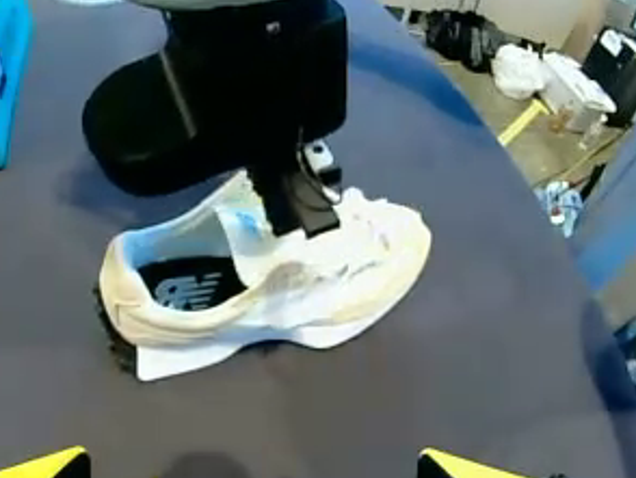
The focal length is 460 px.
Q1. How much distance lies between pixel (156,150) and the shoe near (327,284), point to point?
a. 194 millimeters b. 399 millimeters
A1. a. 194 millimeters

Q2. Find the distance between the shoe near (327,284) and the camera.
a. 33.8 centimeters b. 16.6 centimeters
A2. a. 33.8 centimeters

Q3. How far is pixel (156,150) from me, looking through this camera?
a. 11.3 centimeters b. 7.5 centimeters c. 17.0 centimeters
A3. c. 17.0 centimeters

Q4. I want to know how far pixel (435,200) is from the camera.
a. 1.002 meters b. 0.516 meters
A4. b. 0.516 meters

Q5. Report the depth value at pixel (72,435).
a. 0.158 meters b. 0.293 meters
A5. b. 0.293 meters

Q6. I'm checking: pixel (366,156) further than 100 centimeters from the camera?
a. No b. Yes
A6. a. No

